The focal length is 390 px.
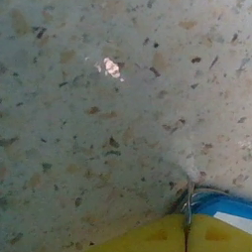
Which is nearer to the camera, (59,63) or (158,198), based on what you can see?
(59,63)

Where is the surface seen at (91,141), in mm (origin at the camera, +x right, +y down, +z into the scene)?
(-6, 3, 78)

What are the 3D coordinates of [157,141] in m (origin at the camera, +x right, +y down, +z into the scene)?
(0.007, 0.003, 0.085)

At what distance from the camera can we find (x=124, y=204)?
90mm

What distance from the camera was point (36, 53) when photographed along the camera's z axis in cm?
6.5

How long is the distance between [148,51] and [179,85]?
0.47 inches

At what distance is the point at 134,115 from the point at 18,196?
0.027m

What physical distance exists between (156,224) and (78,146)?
2.5 centimetres

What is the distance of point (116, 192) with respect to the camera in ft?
0.286

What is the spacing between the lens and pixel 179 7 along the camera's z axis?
7.2cm

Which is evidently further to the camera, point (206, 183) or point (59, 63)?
point (206, 183)

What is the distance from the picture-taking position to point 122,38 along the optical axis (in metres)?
0.070

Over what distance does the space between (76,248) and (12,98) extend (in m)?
0.039

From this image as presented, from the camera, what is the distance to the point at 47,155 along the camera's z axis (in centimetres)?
7.5

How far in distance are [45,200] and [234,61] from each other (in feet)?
0.163

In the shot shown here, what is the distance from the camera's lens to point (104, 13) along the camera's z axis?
0.218ft

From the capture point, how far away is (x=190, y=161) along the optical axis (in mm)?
93

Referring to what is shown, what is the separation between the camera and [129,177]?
8.7 centimetres

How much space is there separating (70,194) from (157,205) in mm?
23

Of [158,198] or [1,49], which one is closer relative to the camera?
[1,49]

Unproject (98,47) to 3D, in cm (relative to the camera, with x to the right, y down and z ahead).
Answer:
(-0.5, -1.4, 6.9)
